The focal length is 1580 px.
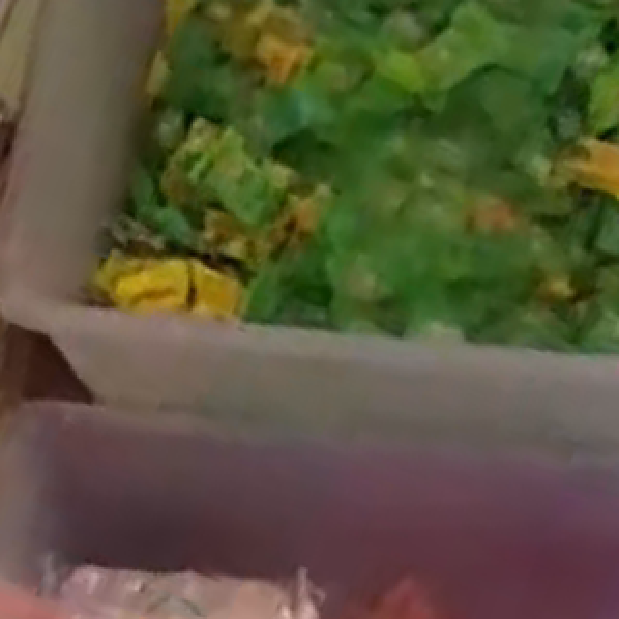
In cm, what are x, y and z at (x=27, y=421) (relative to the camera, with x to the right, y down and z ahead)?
(-11.5, 4.6, 64.8)

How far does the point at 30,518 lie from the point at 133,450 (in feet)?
0.170

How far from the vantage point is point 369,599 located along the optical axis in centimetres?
75.5

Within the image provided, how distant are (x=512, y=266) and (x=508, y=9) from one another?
14.9 centimetres

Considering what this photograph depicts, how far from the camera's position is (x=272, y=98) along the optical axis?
735mm

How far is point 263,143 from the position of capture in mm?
738

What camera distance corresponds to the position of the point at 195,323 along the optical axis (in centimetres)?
62.6

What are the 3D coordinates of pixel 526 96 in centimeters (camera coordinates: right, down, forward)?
(10.2, -10.0, 74.5)

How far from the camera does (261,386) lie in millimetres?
646

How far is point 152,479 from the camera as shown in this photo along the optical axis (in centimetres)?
66.9

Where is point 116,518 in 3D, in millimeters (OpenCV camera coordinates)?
(-82, 89, 674)

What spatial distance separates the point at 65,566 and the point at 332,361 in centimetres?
14.9

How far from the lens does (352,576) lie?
2.398 feet

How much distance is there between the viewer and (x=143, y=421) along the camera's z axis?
0.655m

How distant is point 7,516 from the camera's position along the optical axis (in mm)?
657

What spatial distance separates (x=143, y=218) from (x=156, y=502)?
0.143 metres
